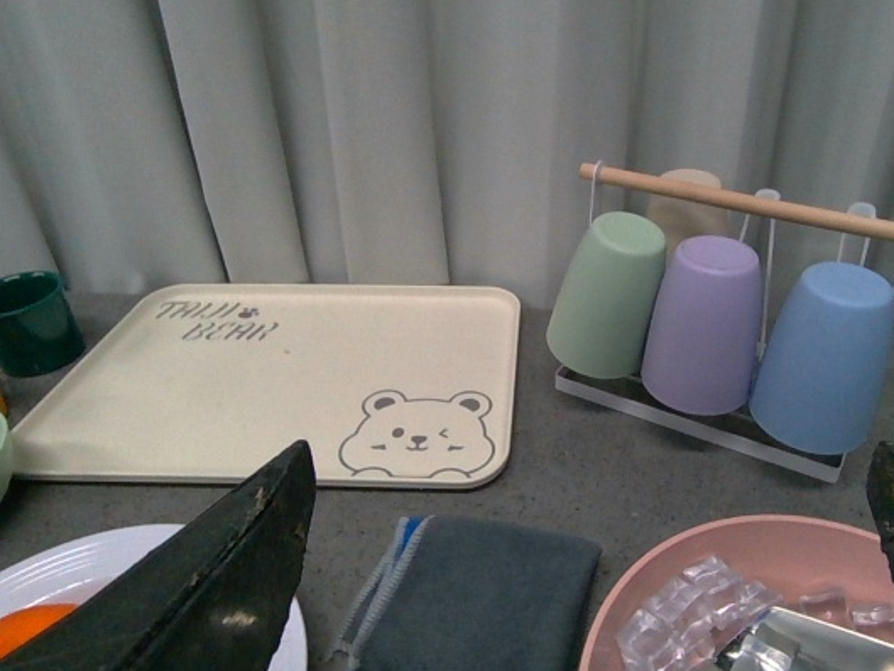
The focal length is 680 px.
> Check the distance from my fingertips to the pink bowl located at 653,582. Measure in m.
0.24 m
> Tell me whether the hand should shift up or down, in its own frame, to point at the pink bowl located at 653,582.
down
